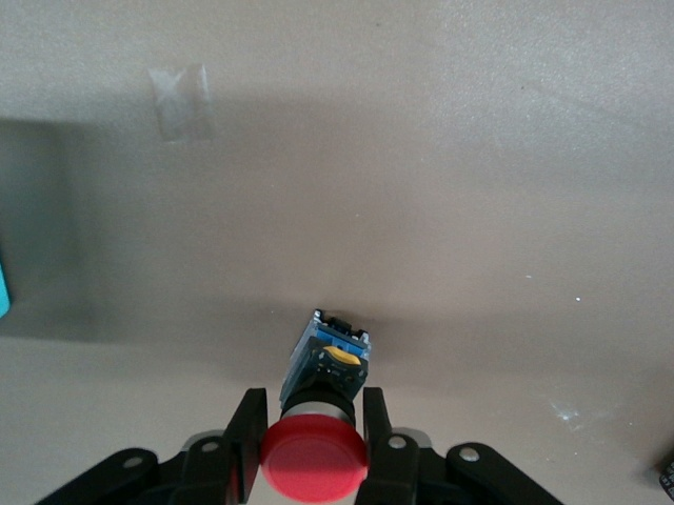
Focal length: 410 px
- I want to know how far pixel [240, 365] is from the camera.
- ~21.6cm.
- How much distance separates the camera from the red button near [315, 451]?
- ~13.4cm.
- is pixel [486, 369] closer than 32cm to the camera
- Yes.
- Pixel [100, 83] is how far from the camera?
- ~16.8cm.
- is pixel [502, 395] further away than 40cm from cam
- No.
